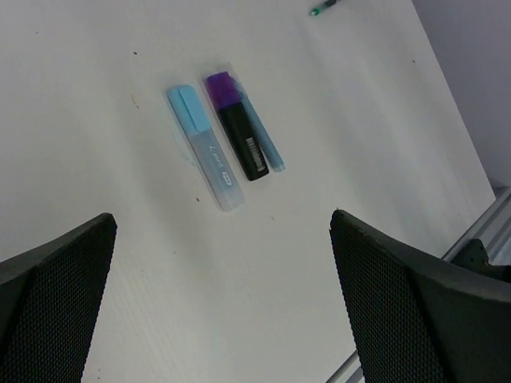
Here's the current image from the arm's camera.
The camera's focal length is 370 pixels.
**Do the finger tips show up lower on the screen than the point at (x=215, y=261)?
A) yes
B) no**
B) no

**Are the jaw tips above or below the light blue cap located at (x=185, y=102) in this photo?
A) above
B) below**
B) below

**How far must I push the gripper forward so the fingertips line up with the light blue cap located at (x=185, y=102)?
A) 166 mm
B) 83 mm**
A) 166 mm

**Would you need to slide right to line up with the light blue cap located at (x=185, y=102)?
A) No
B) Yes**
A) No

